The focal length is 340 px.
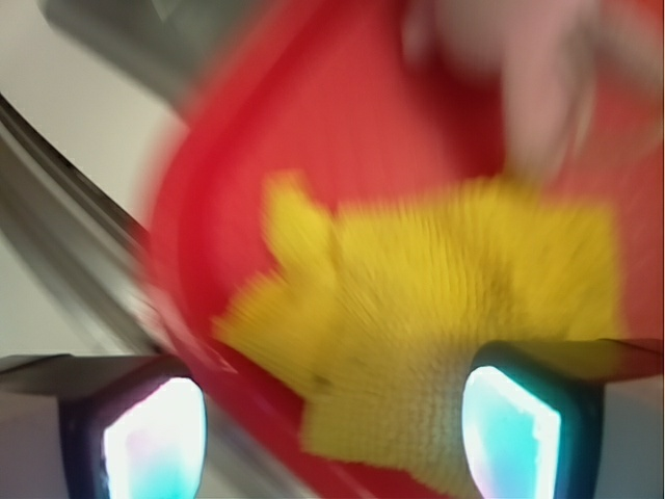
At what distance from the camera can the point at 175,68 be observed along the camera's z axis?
172mm

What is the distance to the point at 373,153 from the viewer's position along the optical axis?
141mm

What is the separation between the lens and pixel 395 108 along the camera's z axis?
14.0 cm

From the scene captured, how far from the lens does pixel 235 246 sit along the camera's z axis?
14.8 centimetres

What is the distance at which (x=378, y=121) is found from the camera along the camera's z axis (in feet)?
0.463

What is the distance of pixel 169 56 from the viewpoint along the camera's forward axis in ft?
0.566

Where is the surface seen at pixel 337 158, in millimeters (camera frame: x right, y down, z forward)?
(9, -40, 143)

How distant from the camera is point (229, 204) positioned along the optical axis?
0.489ft

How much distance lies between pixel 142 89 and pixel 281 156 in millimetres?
93

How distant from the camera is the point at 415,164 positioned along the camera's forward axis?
0.450 ft

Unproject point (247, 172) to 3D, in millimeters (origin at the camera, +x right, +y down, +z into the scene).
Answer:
(-30, -36, 149)

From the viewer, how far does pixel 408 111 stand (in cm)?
13.9

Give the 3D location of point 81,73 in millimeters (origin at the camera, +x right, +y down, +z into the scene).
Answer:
(-134, -104, 183)

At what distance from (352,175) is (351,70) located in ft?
0.151

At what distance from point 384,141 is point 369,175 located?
1.5 centimetres
